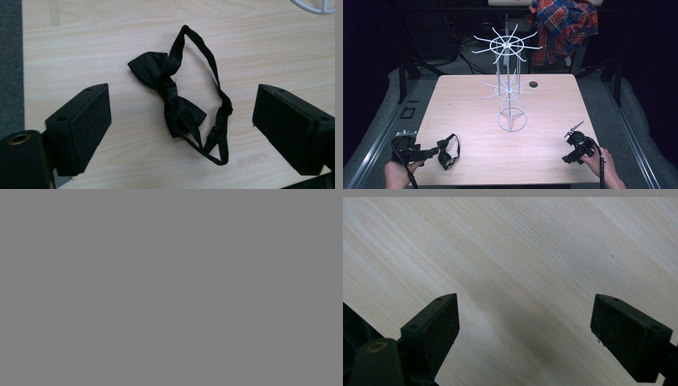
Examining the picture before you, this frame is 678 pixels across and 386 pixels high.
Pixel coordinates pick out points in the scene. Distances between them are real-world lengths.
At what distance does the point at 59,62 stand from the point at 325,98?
1.133 ft

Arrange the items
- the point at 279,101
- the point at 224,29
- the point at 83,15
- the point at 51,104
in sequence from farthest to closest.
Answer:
1. the point at 224,29
2. the point at 83,15
3. the point at 51,104
4. the point at 279,101

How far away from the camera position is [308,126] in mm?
68

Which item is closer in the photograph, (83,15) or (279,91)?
(279,91)

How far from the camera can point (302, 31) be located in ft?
0.888

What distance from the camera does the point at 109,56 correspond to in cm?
20.8

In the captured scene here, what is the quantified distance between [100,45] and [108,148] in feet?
0.381

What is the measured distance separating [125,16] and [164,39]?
0.057 metres

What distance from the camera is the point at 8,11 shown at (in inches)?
27.87

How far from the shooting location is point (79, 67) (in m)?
0.199

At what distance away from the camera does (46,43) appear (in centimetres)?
20.0

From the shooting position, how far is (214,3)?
0.254 metres

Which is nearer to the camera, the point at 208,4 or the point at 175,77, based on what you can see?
the point at 175,77

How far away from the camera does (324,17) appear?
0.287m

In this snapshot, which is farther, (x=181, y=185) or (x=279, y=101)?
(x=181, y=185)

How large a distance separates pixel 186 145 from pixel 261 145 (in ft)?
0.307

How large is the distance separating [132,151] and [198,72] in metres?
0.120

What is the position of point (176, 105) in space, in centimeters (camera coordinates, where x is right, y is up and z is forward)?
(0.9, -1.2, 18.2)

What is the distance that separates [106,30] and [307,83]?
0.277 m

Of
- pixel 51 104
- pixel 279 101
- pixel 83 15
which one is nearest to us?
pixel 279 101

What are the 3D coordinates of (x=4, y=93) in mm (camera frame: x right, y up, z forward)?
(-572, 3, 638)

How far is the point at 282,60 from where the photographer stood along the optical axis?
9.81 inches

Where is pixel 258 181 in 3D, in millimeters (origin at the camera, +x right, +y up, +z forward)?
(103, -100, 202)
